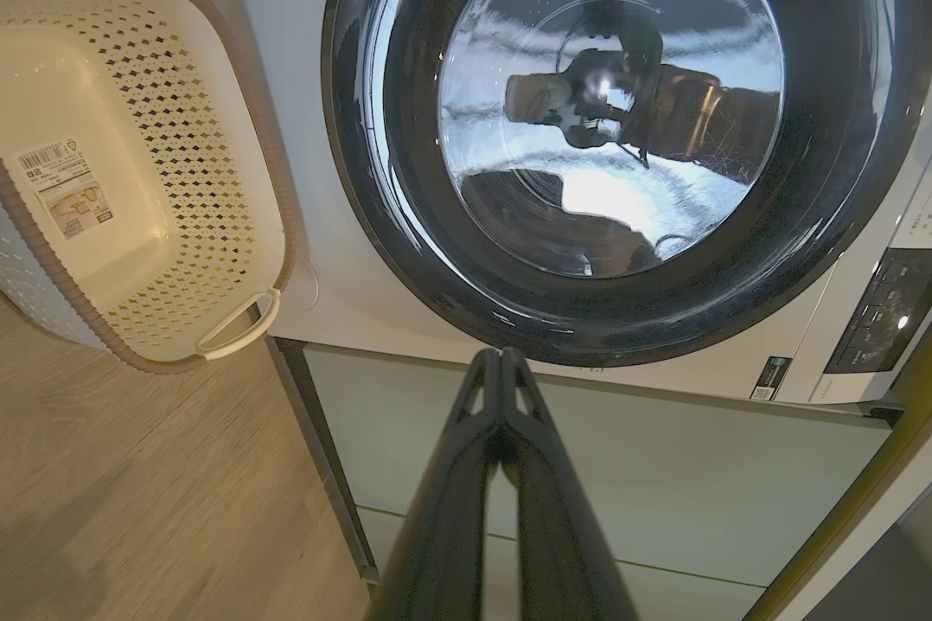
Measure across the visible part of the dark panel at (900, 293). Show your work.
Real size ≈ 14.9 cm
Edges: (854, 373), (926, 248)
Size in the image = √((926 - 854)² + (373 - 248)²) = 144 px
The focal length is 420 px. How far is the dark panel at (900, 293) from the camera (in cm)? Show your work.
Depth = focal length · real size / size in the image = 420 · 14.9 / 144 = 43.5 cm
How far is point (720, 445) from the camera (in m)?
0.545
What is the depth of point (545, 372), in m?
0.549
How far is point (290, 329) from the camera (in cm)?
62.1
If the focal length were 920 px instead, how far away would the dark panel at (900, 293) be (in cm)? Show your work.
Depth = focal length · real size / size in the image = 920 · 14.9 / 144 = 95.2 cm
